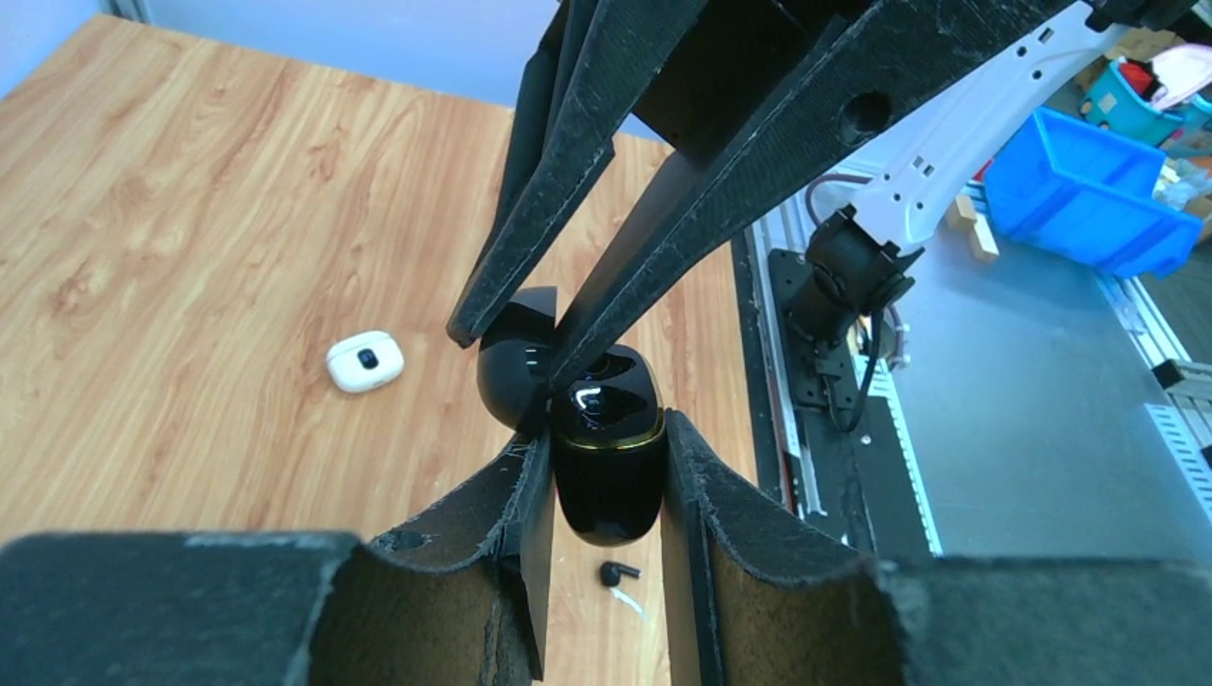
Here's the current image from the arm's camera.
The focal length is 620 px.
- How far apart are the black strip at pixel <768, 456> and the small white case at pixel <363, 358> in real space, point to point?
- 34.6 centimetres
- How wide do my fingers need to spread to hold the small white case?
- 5.4 centimetres
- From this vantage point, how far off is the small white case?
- 47.4 centimetres
